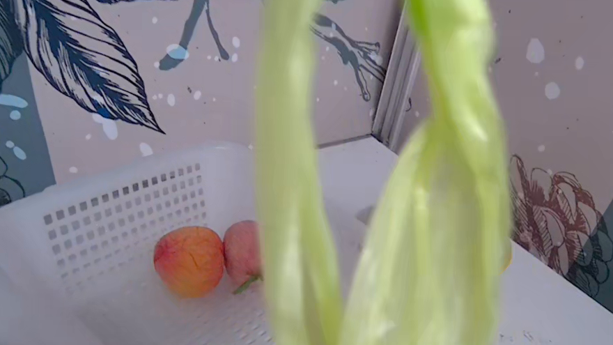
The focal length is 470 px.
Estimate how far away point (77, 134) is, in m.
0.572
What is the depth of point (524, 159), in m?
0.773
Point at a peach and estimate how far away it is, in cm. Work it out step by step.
Location: (186, 257)
Edge pixels: (153, 262), (223, 262)
Size in pixels = 223 - 153 = 70 px
Real size ≈ 6.4 cm
Distance = focal length × real size / size in pixels = 470 × 6.4 / 70 = 43.0 cm
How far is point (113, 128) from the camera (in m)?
0.600
